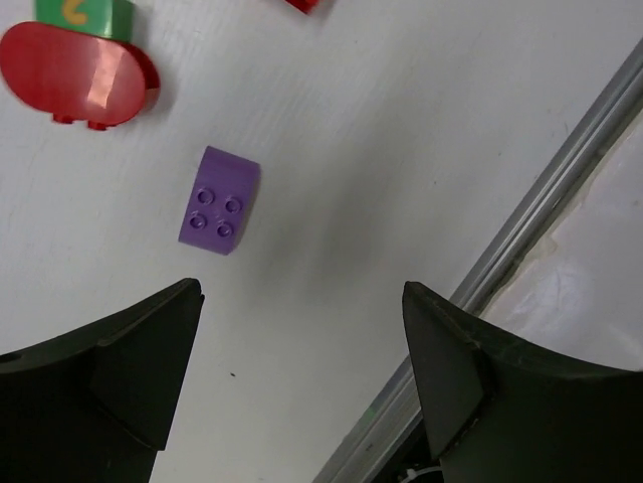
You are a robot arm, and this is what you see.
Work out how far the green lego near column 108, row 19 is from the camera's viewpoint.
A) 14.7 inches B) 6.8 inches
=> B
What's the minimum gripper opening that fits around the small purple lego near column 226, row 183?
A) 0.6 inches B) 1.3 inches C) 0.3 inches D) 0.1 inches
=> B
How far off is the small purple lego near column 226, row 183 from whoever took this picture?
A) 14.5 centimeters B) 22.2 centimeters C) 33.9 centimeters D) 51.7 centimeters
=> B
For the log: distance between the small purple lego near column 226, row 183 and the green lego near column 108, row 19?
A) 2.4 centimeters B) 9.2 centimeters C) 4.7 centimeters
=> B
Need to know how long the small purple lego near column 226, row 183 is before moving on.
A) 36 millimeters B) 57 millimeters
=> B
